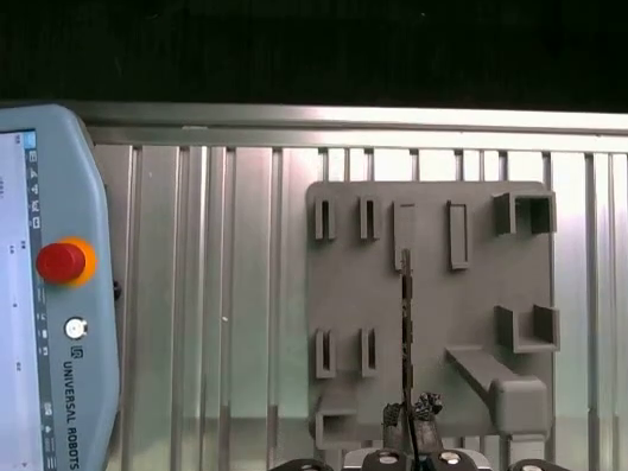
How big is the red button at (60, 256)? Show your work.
Actual size ≈ 2.8 cm
Opposite edges: (60, 243), (60, 282)
Size in the image = 282 - 243 = 39 px
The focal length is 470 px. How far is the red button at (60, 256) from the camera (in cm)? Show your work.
Distance = focal length × actual size / size in the image = 470 × 2.8 / 39 = 33.7 cm
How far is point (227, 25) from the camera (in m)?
1.186
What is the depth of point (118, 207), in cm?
39.3
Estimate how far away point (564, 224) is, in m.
0.415
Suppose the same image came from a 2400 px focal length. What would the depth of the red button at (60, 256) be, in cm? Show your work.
Distance = focal length × actual size / size in the image = 2400 × 2.8 / 39 = 172.3 cm
